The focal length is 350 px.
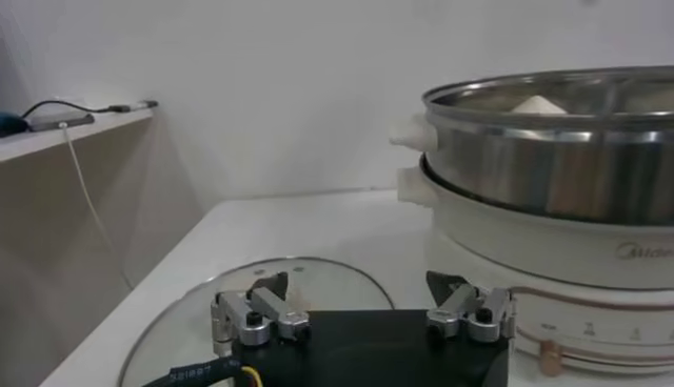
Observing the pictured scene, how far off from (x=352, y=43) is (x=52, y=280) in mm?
922

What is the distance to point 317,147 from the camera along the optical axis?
695 millimetres

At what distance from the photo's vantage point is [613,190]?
0.220 meters

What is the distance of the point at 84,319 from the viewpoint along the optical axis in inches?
35.55

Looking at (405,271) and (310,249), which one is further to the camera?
(310,249)

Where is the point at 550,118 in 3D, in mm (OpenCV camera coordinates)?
(136, -51, 222)

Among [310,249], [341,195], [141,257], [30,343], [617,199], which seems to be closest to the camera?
[617,199]

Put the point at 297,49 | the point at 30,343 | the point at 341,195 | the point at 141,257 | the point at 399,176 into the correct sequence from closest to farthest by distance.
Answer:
the point at 399,176
the point at 297,49
the point at 341,195
the point at 141,257
the point at 30,343

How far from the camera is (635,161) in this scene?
210 mm

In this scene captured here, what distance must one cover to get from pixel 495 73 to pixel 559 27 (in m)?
0.117

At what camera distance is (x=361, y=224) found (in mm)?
584

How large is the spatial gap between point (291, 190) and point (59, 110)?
41.2cm

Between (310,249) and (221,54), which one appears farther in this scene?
(221,54)

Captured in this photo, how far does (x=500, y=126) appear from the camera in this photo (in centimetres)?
24.5

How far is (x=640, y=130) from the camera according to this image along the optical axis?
202 mm

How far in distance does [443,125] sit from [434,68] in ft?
1.210

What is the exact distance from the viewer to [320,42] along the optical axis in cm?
61.7

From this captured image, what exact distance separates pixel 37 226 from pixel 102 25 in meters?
0.501

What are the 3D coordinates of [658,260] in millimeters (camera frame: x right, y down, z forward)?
(216, 43, 233)

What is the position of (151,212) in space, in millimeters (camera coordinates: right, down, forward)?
(-426, 36, 774)

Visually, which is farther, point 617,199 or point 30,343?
point 30,343

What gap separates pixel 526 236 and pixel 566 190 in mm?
48

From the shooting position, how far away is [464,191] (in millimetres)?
294
